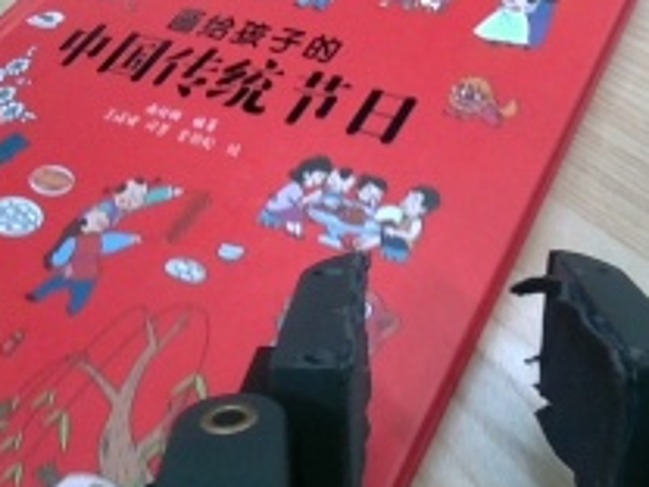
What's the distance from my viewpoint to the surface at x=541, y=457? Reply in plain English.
Relative to the camera, the surface at x=541, y=457 sits at a depth of 0.114 m.
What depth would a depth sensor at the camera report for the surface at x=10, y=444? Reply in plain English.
From where the picture was taken, the surface at x=10, y=444 is about 0.130 m away.
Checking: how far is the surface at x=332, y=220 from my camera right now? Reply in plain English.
From the viewpoint of this photo, the surface at x=332, y=220 is 0.143 m away.
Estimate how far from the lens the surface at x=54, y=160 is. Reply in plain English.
The depth at the surface at x=54, y=160 is 0.175 m.
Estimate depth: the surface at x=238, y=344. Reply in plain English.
Measured from the camera, the surface at x=238, y=344 is 0.131 m away.
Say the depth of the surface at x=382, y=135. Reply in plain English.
From where the picture was taken, the surface at x=382, y=135 is about 0.153 m away.
